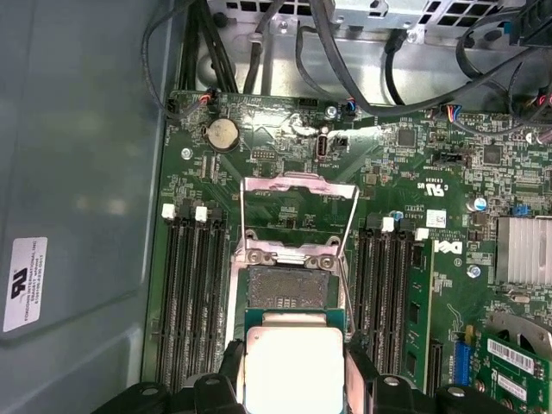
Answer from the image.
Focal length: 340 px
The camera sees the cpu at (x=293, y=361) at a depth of 148 millimeters.
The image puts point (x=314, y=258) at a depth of 218 millimeters.
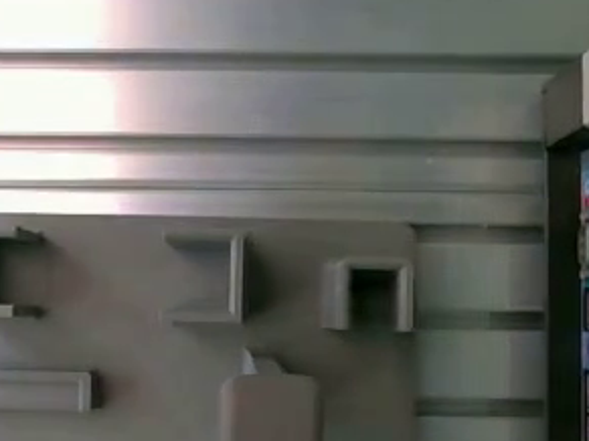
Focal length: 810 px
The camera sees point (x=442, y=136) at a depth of 379 millimeters.
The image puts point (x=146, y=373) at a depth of 354 millimeters.
